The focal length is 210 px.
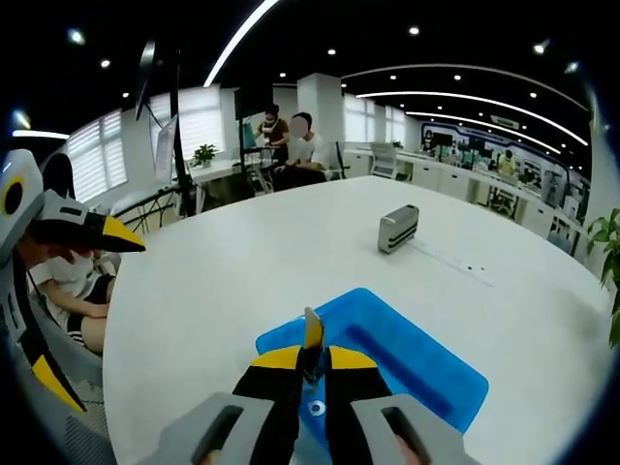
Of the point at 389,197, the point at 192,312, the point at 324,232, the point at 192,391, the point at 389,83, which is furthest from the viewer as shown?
the point at 389,83

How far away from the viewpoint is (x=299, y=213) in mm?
543

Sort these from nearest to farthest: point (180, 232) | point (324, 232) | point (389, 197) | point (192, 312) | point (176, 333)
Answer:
point (176, 333), point (192, 312), point (324, 232), point (180, 232), point (389, 197)

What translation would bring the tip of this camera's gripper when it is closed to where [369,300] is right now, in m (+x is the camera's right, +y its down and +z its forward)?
(0.052, -0.008, 0.066)

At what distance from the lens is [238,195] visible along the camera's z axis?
2.48 meters

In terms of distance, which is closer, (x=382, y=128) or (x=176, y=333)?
(x=176, y=333)

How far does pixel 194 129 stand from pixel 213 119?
1.490 feet

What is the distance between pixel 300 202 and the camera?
24.70 inches

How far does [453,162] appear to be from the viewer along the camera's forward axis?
3.74 meters

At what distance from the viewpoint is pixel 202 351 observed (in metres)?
0.18

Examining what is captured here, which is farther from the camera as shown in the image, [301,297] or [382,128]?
[382,128]

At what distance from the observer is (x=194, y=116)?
9.932 ft

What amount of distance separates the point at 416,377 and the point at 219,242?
42.1 centimetres

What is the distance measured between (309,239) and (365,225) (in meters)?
0.15

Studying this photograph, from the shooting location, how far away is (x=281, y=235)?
0.43m

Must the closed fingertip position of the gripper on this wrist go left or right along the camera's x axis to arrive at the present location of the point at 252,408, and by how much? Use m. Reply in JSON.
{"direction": "left", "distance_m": 0.023}

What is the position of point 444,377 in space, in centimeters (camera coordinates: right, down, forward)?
(11.3, 11.4, 12.2)

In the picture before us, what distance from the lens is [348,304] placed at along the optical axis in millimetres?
196

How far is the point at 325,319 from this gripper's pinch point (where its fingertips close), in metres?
0.06

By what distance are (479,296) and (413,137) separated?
7.10 meters

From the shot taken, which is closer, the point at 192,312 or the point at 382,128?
the point at 192,312

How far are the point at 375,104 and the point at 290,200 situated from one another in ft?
18.95

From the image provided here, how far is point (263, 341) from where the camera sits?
0.488 ft

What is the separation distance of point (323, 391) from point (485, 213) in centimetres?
82.1

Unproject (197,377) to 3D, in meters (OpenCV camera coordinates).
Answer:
(-0.120, 0.136, 0.155)

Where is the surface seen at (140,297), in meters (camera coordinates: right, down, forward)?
(-0.294, 0.089, 0.249)

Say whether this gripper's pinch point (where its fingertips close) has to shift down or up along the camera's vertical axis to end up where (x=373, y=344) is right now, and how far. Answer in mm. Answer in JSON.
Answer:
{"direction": "down", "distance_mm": 41}
